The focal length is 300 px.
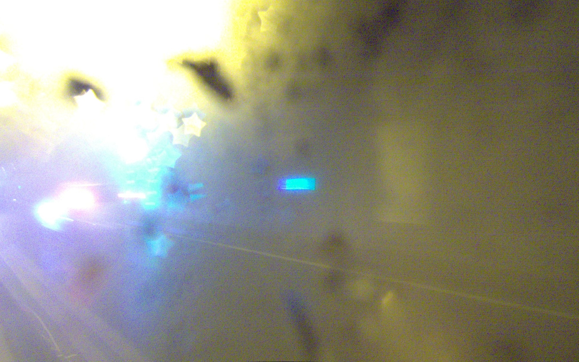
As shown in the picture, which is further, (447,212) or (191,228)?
(191,228)

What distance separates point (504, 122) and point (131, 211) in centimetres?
753

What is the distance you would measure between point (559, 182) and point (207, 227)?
29.0ft

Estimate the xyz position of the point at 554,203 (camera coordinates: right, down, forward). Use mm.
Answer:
(4127, 348, 4614)

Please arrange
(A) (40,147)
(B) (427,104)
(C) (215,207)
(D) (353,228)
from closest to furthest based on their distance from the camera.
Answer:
(B) (427,104) < (D) (353,228) < (C) (215,207) < (A) (40,147)

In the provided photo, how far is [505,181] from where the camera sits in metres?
5.07

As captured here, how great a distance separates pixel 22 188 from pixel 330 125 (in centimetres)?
4322

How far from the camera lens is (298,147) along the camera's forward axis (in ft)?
26.1

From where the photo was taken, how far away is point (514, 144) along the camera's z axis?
499 centimetres

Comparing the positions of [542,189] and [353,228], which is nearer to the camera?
[542,189]

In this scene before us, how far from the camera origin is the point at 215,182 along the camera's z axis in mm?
10438

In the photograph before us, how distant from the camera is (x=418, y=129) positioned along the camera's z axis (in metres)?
5.99

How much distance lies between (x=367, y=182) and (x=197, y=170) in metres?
6.78

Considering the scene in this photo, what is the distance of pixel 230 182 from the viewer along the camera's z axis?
9.91 m

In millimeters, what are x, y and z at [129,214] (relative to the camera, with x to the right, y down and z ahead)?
(-3509, 746, 6783)

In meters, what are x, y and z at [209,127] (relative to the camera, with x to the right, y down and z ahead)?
(-2.62, -1.78, 10.42)

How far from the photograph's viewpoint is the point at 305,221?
7643 mm

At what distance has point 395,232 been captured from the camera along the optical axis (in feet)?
20.2

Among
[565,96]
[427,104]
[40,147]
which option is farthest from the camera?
[40,147]

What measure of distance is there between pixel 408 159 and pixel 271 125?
3.90m

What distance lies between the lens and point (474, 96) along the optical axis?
5.28 metres

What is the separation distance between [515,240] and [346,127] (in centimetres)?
381

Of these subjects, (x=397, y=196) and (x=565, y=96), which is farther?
(x=397, y=196)
